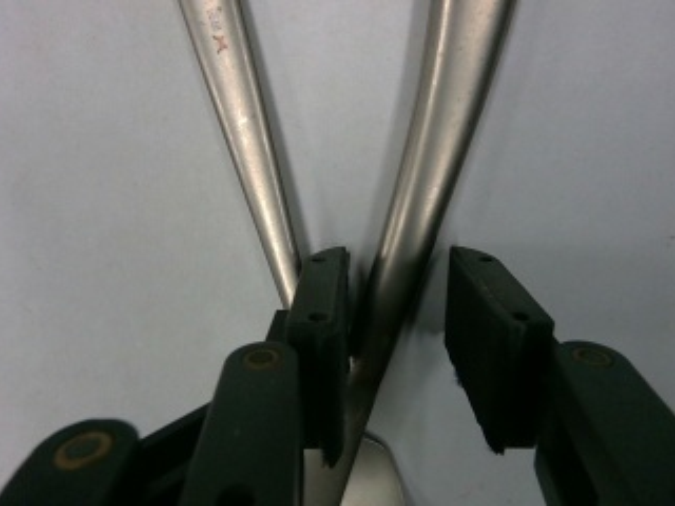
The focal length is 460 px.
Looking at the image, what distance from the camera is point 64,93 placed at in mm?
105

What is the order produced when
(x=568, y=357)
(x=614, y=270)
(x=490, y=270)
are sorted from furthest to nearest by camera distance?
1. (x=614, y=270)
2. (x=490, y=270)
3. (x=568, y=357)

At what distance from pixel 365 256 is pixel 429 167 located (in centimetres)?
2.4

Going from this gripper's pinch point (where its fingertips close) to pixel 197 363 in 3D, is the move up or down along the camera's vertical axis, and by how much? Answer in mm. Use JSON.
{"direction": "down", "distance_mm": 21}

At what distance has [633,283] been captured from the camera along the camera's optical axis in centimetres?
10.4

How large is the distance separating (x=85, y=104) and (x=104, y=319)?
0.169 ft

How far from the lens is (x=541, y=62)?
9.5 centimetres

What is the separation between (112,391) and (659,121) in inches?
5.75

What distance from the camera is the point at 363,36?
0.10 metres

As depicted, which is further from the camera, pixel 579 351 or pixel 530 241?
pixel 530 241

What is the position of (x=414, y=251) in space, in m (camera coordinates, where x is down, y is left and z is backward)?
(0.000, -0.016, -0.093)

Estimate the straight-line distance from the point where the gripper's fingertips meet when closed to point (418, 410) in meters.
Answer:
0.03

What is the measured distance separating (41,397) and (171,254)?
0.182 feet

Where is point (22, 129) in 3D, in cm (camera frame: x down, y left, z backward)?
(-2.8, 7.2, -10.8)

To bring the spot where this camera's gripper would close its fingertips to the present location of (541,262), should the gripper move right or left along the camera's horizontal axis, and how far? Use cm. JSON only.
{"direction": "right", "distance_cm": 3.2}

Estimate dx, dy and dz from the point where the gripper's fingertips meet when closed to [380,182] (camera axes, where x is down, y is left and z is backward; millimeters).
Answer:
(-24, 5, 10)

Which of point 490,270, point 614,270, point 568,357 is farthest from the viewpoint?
point 614,270

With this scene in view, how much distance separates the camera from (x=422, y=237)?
93 millimetres

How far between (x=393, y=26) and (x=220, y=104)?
4.1cm

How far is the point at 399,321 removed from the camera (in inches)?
3.86

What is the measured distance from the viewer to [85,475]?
0.161 ft

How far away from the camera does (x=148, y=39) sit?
0.10 m

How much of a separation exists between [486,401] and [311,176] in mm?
60

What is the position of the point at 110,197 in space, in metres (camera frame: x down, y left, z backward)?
(-0.013, 0.053, -0.110)

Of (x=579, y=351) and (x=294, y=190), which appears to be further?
(x=294, y=190)

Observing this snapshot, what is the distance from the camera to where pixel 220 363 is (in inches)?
4.63

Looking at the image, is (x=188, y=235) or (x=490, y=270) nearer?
(x=490, y=270)
